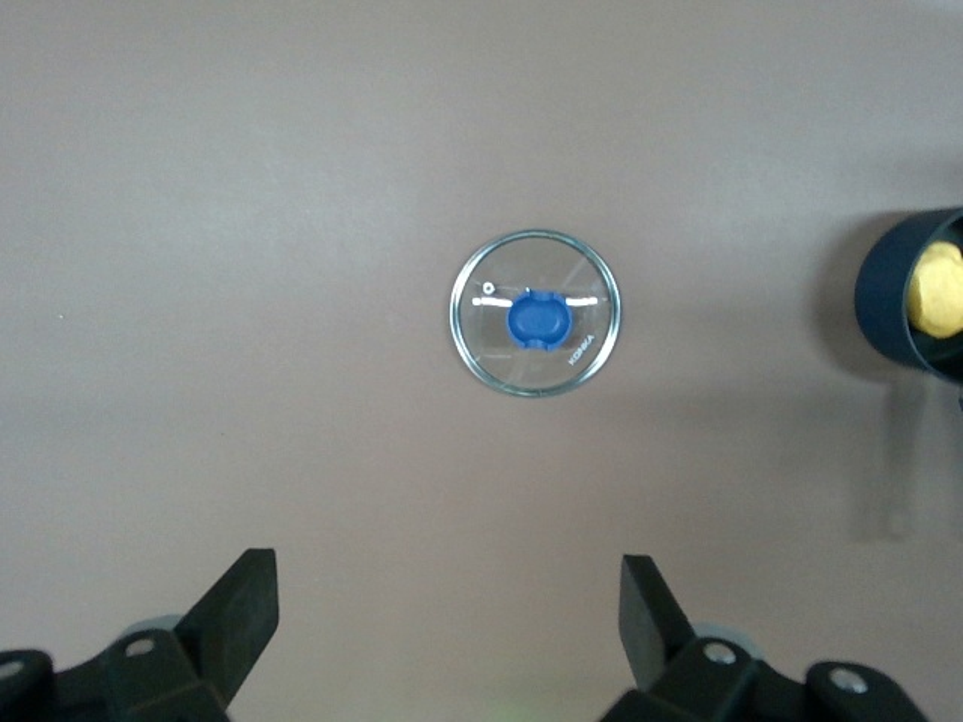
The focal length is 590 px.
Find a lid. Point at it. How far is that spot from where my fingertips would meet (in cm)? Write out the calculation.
Where the fingertips would meet: pixel (449, 587), depth ≈ 16.4 cm
Lid: pixel (534, 313), depth ≈ 55.5 cm
Forward = object depth - fingertip depth = 55.5 - 16.4 = 39.1 cm
Right of the fingertips ≈ 5.7 cm
Down from the fingertips ≈ -11.3 cm
Straight-line distance = sqrt(forward^2 + right^2 + down^2) = sqrt(39.1^2 + 5.7^2 + (-11.3)^2) = 41.1 cm
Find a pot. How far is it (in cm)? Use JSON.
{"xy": [884, 300], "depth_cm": 54.3}
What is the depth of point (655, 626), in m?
0.117
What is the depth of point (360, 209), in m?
0.587
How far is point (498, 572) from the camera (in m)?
0.654
